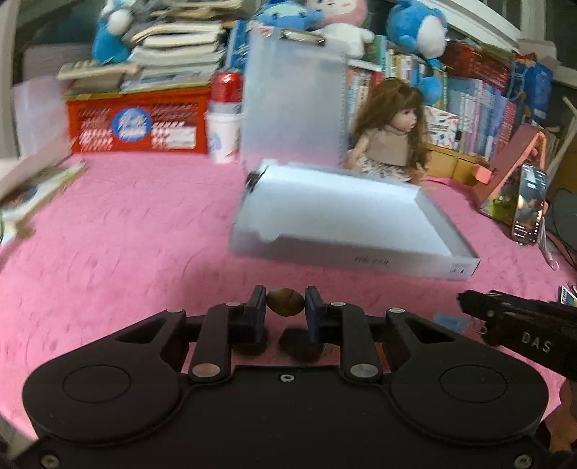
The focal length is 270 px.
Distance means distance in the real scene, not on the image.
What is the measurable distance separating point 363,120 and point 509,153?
0.373 meters

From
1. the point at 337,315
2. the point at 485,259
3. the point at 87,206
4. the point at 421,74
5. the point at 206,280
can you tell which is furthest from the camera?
the point at 421,74

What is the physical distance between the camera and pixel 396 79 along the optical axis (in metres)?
0.468

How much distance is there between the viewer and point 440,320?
22.1cm

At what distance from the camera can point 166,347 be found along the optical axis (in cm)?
6.9

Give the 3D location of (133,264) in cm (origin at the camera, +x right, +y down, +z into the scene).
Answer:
(-15.8, 3.8, 24.3)

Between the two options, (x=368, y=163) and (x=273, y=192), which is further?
(x=368, y=163)

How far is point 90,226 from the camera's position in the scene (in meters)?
0.281

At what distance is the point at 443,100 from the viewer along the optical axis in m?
0.598

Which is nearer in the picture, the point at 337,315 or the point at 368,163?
the point at 337,315

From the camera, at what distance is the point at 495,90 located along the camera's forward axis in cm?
54.8

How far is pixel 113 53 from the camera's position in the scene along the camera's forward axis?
42.7 cm

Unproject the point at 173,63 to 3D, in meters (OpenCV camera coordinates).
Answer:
(-0.228, -0.329, 0.434)

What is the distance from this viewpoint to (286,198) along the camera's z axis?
0.403 metres

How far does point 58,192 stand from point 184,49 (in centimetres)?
36.1

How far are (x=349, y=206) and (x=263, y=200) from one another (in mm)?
134

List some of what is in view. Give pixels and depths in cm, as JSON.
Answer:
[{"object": "small brown walnut-like nut", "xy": [285, 301], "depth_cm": 14.5}, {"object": "shallow white box", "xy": [346, 254], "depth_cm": 27.2}, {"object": "dark round disc", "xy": [298, 347], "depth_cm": 18.0}]

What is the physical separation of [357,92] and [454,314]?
51.6 cm
